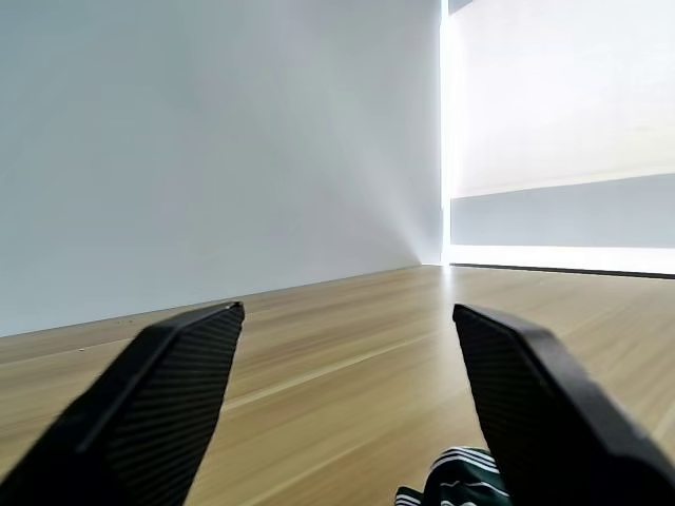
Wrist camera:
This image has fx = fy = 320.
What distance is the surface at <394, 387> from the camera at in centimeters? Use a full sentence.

Along the camera's viewing axis, the surface at <394, 387> is 30.5 centimeters out.

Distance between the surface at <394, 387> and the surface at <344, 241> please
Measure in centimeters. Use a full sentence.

The Euclidean distance from the surface at <394, 387> to the surface at <344, 241> measures 57.3 centimeters.

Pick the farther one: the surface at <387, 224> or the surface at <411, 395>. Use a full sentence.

Of the surface at <387, 224> and the surface at <411, 395>, the more remote from the camera is the surface at <387, 224>.

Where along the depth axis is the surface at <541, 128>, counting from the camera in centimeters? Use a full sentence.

In camera coordinates, the surface at <541, 128> has a depth of 80.9 centimeters.

